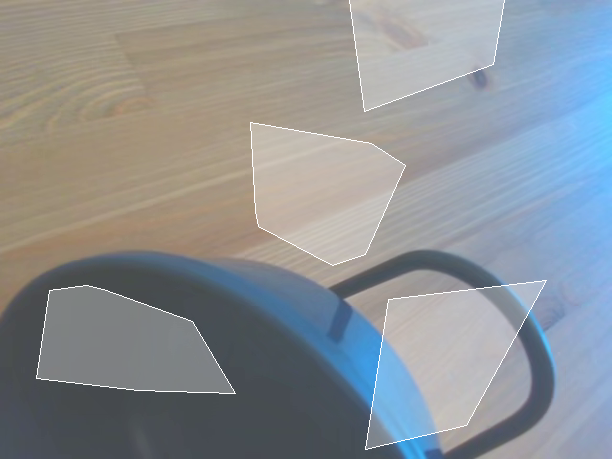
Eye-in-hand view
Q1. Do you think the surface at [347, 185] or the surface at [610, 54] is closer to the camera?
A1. the surface at [347, 185]

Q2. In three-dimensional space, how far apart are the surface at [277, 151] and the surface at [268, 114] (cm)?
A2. 2.3 cm

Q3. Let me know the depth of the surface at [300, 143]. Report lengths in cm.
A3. 30.7 cm

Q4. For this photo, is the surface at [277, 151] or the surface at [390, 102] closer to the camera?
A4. the surface at [277, 151]

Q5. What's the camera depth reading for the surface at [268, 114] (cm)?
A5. 30.8 cm

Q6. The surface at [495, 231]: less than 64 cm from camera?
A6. yes

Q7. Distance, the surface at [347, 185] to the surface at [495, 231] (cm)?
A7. 9.3 cm

